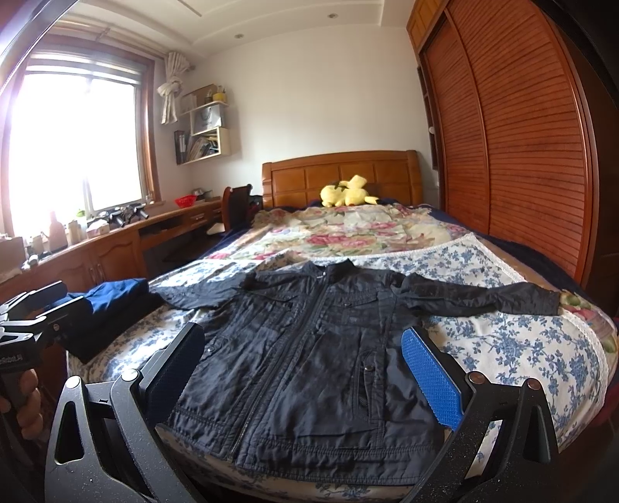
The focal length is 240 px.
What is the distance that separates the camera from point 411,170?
189.4 centimetres

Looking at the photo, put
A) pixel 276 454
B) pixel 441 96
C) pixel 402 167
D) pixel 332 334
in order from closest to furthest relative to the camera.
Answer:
pixel 276 454
pixel 332 334
pixel 441 96
pixel 402 167

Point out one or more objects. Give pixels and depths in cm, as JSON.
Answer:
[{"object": "dark zip-up jacket", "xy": [310, 348], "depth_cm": 42.5}, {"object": "folded blue garment", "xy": [112, 301], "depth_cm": 51.1}]

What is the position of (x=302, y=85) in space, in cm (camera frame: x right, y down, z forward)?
(0.0, -166.0, 188.8)

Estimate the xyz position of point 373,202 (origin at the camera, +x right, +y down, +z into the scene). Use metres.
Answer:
(0.554, -0.426, 1.781)

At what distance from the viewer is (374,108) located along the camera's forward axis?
1842 mm

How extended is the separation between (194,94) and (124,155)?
1048 millimetres

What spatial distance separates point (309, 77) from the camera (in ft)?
6.061

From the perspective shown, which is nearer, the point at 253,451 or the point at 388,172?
the point at 253,451

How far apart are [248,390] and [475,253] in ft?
2.670

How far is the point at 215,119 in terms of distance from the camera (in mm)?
1945

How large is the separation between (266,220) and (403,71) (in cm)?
198.3

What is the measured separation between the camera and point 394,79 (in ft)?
5.551

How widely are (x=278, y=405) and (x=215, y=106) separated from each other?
2.468 meters

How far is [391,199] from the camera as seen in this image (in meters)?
1.799

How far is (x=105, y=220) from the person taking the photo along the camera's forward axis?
110.9 cm

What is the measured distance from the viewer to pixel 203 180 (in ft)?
7.820

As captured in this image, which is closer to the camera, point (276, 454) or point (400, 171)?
point (276, 454)
